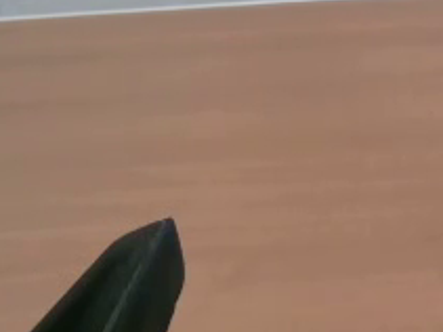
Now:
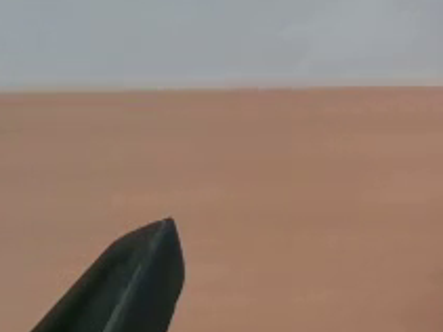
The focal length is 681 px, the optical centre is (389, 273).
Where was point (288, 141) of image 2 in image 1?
[332, 57]
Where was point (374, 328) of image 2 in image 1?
[426, 246]
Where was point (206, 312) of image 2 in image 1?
[252, 233]
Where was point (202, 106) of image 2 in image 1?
[242, 25]
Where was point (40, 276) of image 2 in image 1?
[85, 201]
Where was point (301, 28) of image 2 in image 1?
out of view
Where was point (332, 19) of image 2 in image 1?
out of view
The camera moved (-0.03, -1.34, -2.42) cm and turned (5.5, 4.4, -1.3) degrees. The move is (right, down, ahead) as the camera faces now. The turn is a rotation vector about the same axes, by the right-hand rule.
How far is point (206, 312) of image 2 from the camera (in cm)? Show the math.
Same point in image 1: (252, 233)
Lens distortion: small
Without the rotation = (252, 233) rotated by (-5.5, -4.4, 1.3) degrees = (197, 295)
Shift in y = 295 - 312 = -17 px
Pixels from centre = 295 - 273 = 22 px
Depth = (focal length · move down - pixels from centre · move ahead) / shift = (681 · (-1.34) - 22 · (-2.42)) / (-17) = (-912.54 - (-53.24)) / (-17) = -859.3 / (-17) = 50.5 cm
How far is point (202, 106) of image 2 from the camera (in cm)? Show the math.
Same point in image 1: (242, 25)
Lens distortion: small
Without the rotation = (242, 25) rotated by (-5.5, -4.4, 1.3) degrees = (196, 89)
Shift in y = 89 - 106 = -17 px
Pixels from centre = 89 - 273 = -184 px
Depth = (focal length · move down - pixels from centre · move ahead) / shift = (681 · (-1.34) - (-184) · (-2.42)) / (-17) = (-912.54 - 445.28) / (-17) = -1357.82 / (-17) = 79.9 cm
